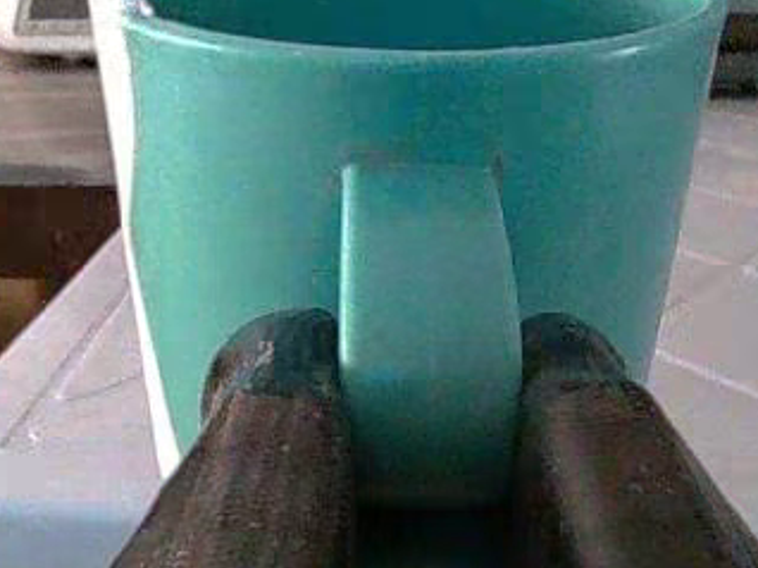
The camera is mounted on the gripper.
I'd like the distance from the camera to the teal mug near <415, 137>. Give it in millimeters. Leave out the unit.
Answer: 94
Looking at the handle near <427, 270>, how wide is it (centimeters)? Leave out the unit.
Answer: 1.5
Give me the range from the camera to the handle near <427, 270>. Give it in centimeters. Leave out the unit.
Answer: 8.3
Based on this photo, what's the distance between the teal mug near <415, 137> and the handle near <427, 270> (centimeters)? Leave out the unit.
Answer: 1.8
